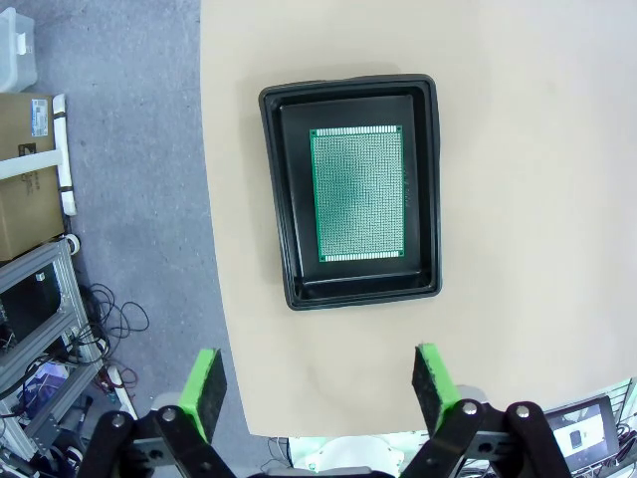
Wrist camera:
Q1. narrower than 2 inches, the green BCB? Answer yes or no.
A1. no

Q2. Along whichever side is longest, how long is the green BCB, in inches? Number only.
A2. 4.7

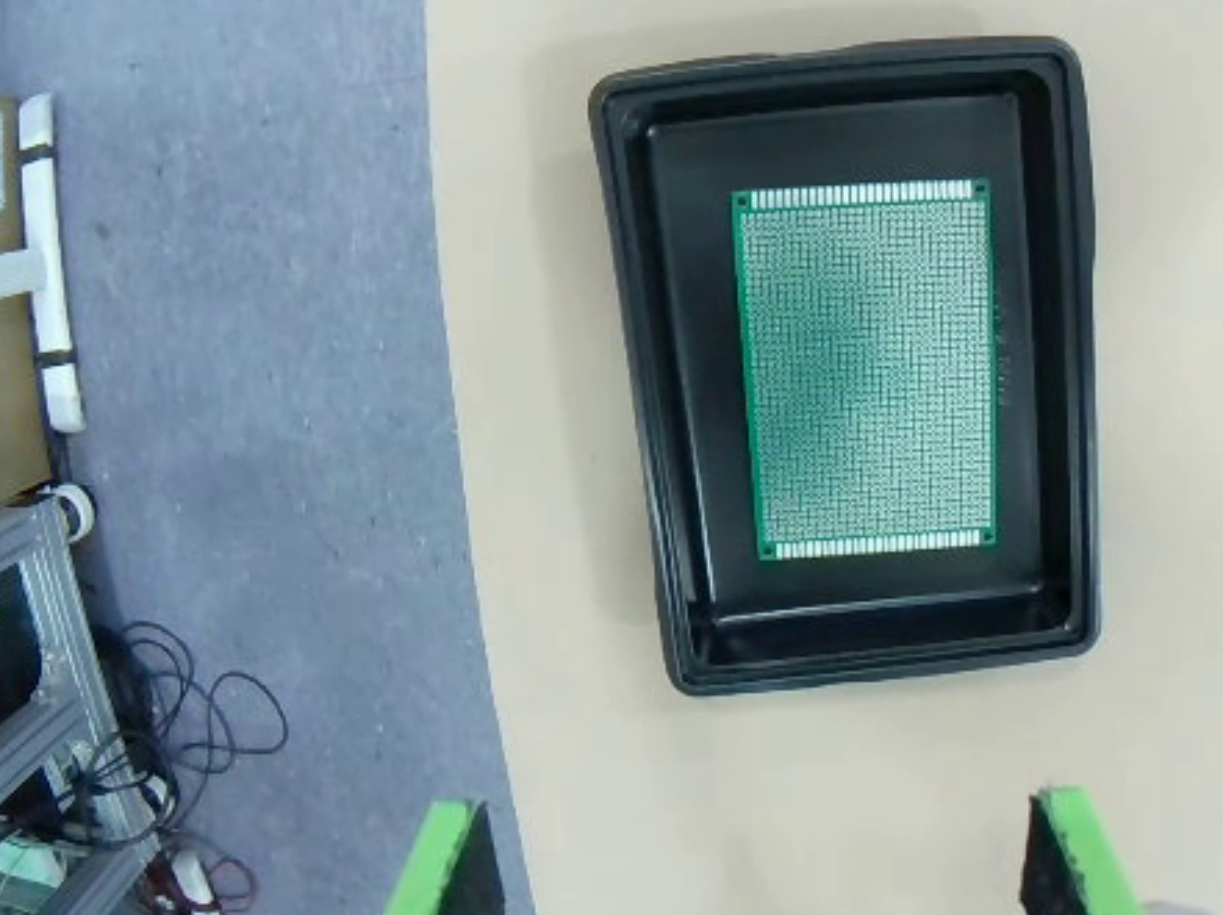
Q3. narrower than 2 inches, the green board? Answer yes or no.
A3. no

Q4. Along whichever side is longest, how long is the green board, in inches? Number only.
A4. 4.7

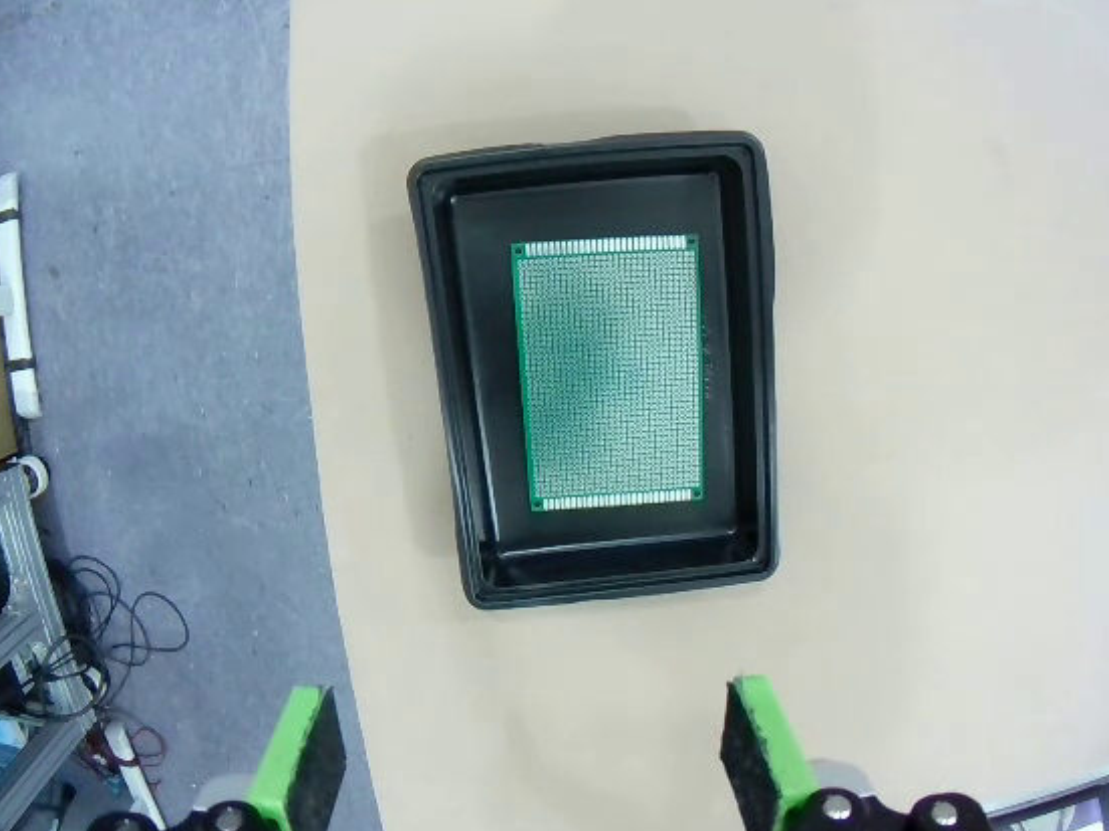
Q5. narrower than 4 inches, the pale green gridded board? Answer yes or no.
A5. yes

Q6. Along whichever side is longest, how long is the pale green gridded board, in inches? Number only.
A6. 4.7

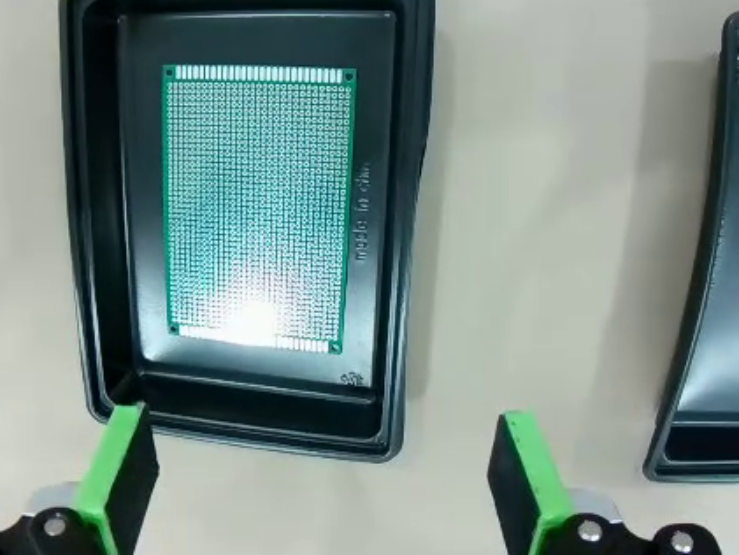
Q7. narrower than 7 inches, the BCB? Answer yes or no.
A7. yes

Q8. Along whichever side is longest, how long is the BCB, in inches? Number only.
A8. 4.7

